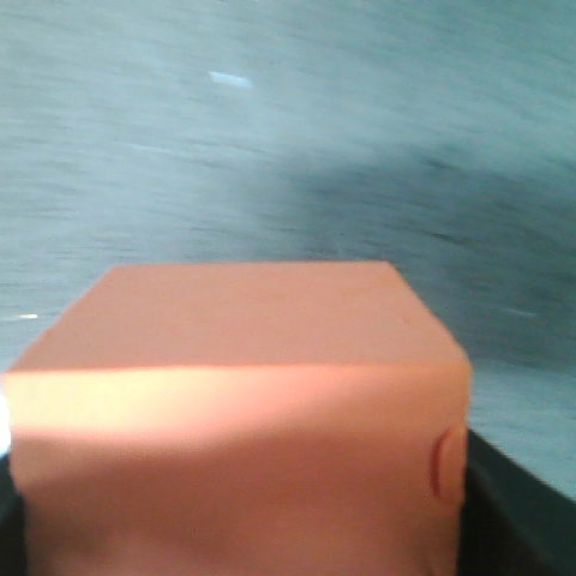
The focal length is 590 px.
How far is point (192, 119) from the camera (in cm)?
20.9
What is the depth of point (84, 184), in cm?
21.4
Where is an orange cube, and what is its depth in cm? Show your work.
Position in the image: (220, 419)
Edge pixels: (11, 418), (465, 418)
Apparent size = 465 - 11 = 454 px
Real size ≈ 5.7 cm
Depth = focal length × real size / apparent size = 590 × 5.7 / 454 = 7.4 cm
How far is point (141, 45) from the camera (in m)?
0.210
